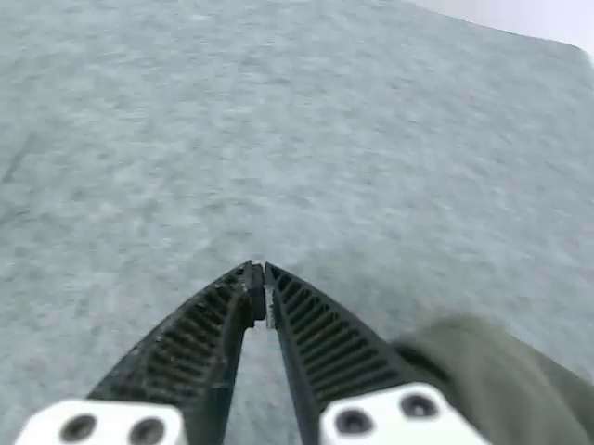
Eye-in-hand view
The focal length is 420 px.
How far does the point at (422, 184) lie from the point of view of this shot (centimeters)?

The point at (422, 184) sits 29.7 cm from the camera.

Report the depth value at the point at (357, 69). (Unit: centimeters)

From the viewpoint of this photo, the point at (357, 69) is 34.5 cm away.

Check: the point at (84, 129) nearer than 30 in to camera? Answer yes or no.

Yes

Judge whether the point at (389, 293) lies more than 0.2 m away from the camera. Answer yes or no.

Yes

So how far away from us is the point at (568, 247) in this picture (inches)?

From the lens, the point at (568, 247) is about 11.7 in away.

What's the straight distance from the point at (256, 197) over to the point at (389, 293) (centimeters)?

Straight-line distance, the point at (256, 197) to the point at (389, 293): 9.9 cm.

